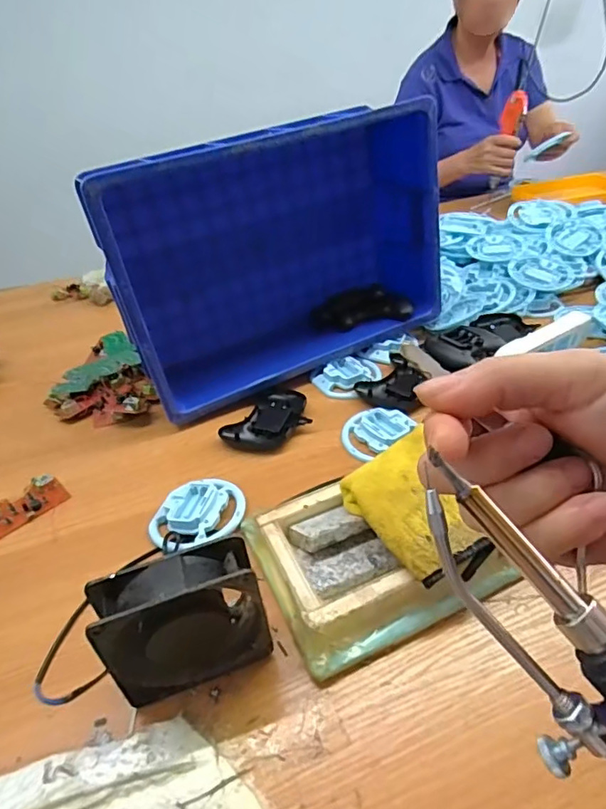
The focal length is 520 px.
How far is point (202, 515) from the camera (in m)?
0.550
